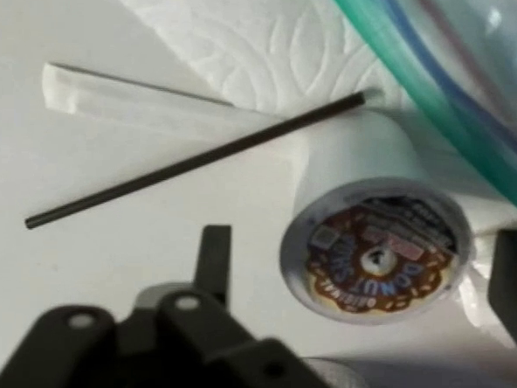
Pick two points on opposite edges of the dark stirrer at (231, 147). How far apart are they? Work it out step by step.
Real size ≈ 12.1 cm
Endpoints: (25, 225), (367, 96)
Size in the image = √((367 - 25)² + (225 - 96)²) = 366 px
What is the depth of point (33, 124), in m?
0.194
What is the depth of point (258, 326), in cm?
25.4
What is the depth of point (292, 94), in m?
0.187
